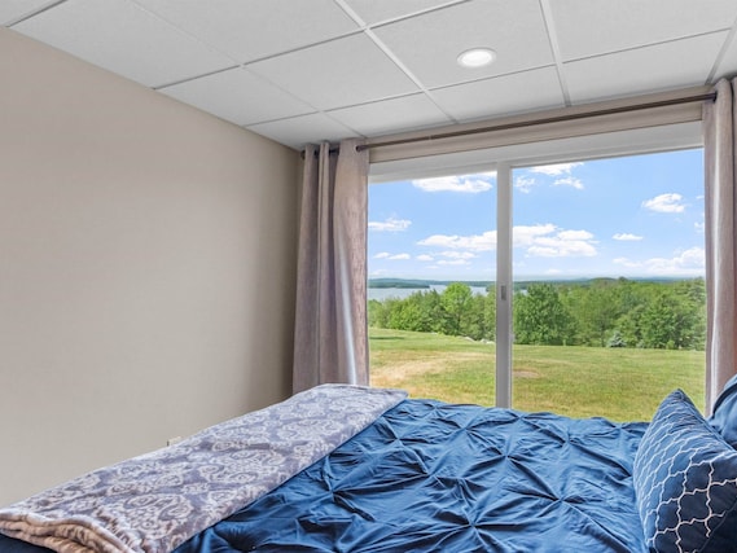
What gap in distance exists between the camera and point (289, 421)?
64.2 inches

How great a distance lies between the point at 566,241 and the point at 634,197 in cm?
46

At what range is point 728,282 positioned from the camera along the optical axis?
214 centimetres

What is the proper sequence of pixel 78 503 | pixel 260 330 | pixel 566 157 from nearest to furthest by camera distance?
pixel 78 503, pixel 566 157, pixel 260 330

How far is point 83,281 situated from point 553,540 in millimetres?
2247

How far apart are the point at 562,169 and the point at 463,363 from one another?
1.47m

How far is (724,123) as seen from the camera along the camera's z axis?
2.19 meters

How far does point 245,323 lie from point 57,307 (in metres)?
1.20

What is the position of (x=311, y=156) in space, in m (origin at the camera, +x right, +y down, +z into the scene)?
(-0.43, -0.91, 3.39)

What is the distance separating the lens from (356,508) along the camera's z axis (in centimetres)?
109

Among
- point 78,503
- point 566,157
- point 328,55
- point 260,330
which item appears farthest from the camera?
point 260,330

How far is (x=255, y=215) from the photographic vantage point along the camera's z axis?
10.6 ft

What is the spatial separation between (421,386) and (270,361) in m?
1.15

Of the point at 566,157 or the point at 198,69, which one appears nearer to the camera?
the point at 198,69

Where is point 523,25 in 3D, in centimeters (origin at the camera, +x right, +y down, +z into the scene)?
(64, -104, 181)

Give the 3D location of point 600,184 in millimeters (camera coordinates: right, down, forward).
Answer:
(1461, -578, 2742)

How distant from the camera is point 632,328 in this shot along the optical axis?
8.68 feet

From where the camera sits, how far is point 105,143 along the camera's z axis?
2297mm

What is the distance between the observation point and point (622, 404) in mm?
2697

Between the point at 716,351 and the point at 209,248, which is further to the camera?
the point at 209,248

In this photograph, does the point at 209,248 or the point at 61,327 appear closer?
the point at 61,327

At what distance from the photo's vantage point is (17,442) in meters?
1.99

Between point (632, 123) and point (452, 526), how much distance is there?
2.47 meters
